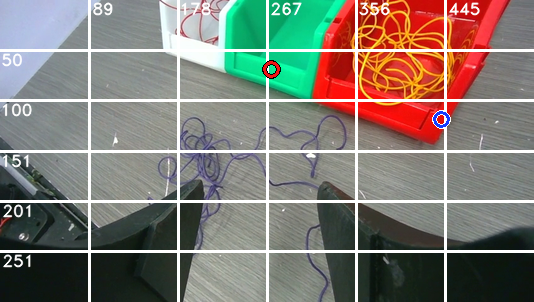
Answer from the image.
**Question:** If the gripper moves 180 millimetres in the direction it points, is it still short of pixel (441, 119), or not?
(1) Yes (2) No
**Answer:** 2

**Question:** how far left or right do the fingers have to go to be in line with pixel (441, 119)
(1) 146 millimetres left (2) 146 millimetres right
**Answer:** 2

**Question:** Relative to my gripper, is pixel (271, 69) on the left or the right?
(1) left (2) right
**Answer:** 2

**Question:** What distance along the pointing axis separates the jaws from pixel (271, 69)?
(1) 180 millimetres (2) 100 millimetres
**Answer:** 1

